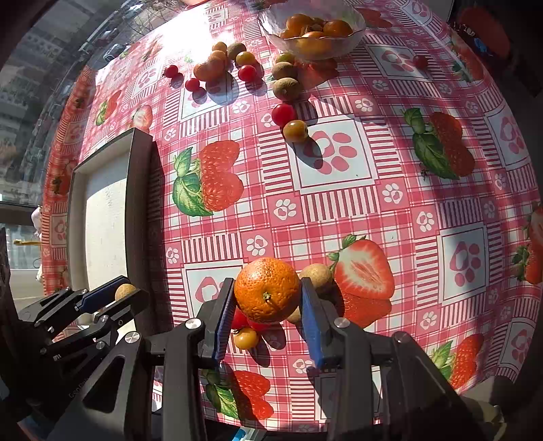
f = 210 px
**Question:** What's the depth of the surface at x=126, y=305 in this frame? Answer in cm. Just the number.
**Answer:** 13.5

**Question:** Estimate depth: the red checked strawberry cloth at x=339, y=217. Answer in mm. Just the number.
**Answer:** 167

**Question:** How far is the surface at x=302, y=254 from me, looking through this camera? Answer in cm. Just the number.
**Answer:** 17.4

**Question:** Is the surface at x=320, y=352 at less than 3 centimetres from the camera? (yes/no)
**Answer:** no

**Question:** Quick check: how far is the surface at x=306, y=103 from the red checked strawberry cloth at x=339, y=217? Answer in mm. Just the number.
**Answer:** 118

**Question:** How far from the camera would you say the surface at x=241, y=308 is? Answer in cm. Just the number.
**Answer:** 10.6

